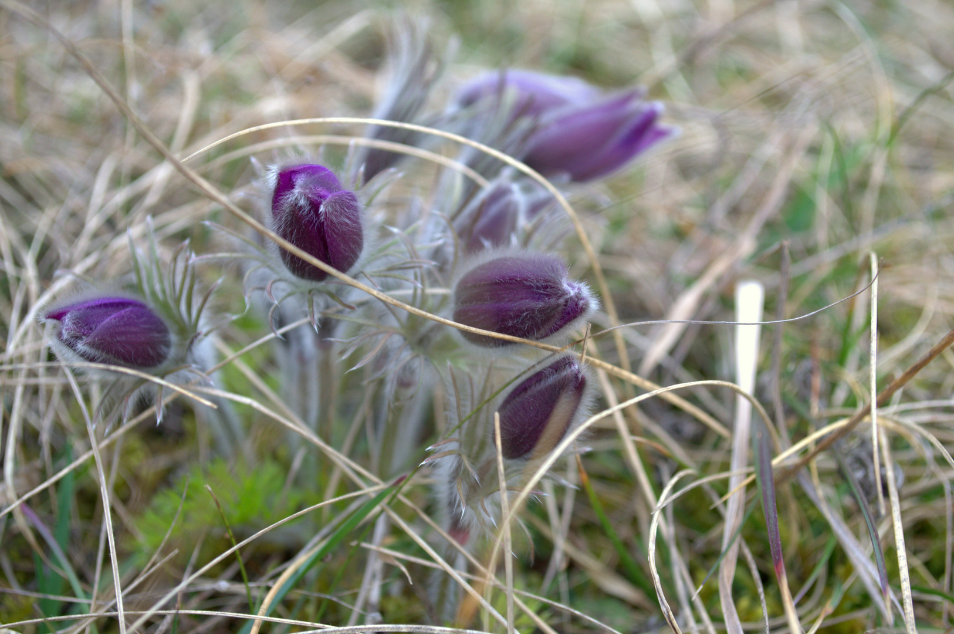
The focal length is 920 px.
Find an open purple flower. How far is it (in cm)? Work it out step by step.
Pixel: (574, 121)
Edges: (463, 89), (661, 140)
Apparent span = sqrt((661 - 463)**2 + (140 - 89)**2) = 204 px
Physical span ~ 5.3 cm
Distance from the camera = focal length * physical span / apparent span = 920 * 5.3 / 204 = 23.9 cm
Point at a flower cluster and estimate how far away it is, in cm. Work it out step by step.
Pixel: (414, 267)
Edges: (61, 358), (672, 134)
Apparent span = sqrt((672 - 61)**2 + (358 - 134)**2) = 651 px
Physical span ~ 13.2 cm
Distance from the camera = focal length * physical span / apparent span = 920 * 13.2 / 651 = 18.7 cm
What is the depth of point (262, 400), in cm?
23.8
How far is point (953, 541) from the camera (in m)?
0.214
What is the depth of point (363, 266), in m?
0.183
